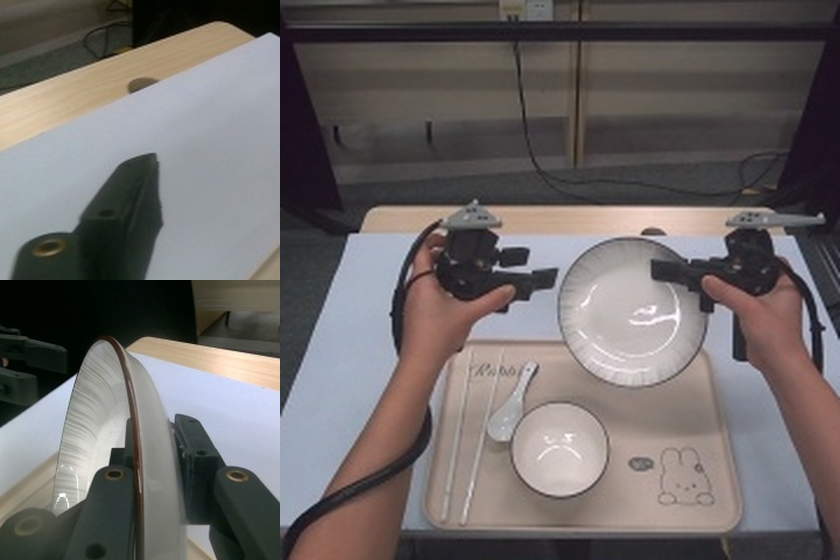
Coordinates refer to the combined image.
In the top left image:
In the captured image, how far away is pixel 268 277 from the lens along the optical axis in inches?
10.08

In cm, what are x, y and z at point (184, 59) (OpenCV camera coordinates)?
(6.8, -12.0, 52.9)

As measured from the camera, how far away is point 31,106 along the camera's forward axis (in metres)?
0.440

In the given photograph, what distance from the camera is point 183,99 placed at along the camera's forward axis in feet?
1.388

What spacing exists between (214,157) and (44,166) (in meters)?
0.160

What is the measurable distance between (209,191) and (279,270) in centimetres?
9.6

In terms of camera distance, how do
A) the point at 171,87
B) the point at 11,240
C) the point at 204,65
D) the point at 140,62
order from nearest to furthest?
the point at 11,240, the point at 171,87, the point at 204,65, the point at 140,62

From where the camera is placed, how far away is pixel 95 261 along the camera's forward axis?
0.068m

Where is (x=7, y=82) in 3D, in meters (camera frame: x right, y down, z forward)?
(-0.521, -0.231, 1.586)

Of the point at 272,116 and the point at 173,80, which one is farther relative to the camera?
the point at 173,80

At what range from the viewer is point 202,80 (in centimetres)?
45.5

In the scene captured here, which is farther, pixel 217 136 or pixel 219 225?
pixel 217 136

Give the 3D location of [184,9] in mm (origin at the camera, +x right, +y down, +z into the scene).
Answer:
(193, -551, 1506)

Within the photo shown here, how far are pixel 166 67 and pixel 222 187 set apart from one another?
24.1 cm

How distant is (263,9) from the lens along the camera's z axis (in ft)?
3.883

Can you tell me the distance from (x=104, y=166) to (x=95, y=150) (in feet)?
0.080

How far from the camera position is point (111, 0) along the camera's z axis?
218.3 centimetres

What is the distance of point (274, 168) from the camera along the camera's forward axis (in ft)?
1.131

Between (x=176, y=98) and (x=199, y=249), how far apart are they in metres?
0.202

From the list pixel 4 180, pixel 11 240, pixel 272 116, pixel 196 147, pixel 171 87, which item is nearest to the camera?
pixel 11 240

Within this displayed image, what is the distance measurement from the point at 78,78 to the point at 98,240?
43.4cm

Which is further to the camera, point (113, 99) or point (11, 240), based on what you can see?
point (113, 99)

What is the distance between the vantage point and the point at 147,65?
20.17 inches
